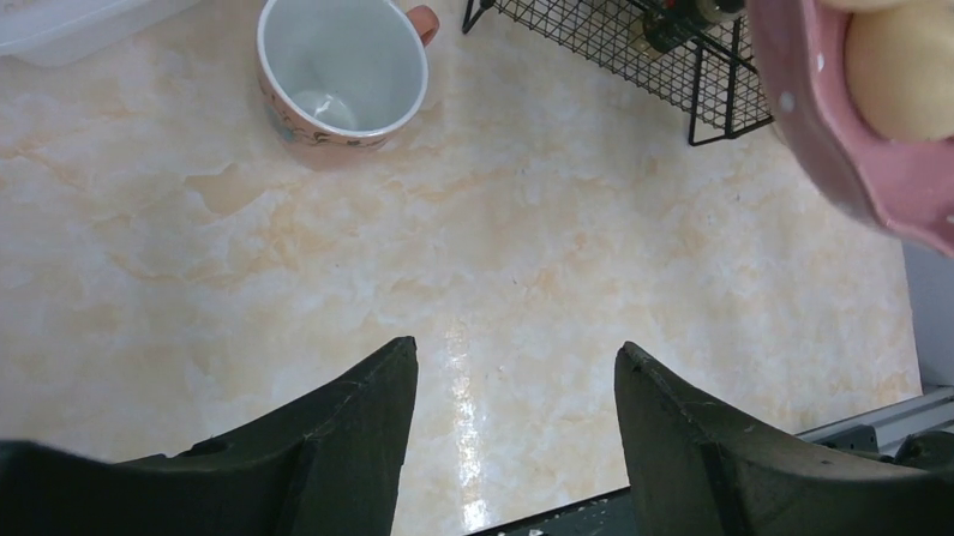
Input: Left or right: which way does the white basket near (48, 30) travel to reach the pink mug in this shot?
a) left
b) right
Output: b
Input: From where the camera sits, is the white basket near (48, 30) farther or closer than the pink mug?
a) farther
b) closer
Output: b
